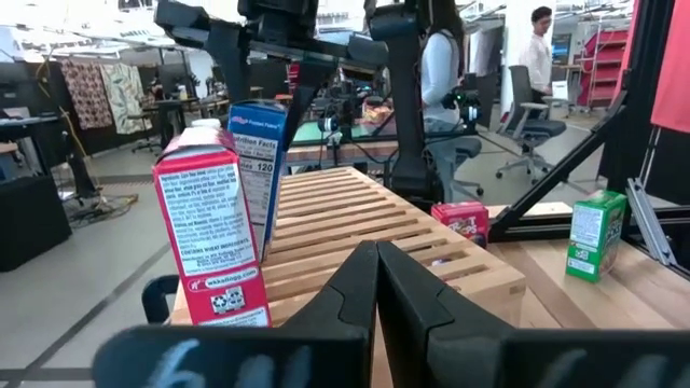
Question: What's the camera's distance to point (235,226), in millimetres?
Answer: 179 millimetres

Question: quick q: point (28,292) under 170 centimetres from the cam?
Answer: no

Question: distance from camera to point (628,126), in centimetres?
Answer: 57.3 centimetres

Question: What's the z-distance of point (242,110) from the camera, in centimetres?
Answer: 27.0 centimetres

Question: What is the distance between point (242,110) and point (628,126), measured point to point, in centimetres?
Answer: 62.8 centimetres

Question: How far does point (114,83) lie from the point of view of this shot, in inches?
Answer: 185.9 inches

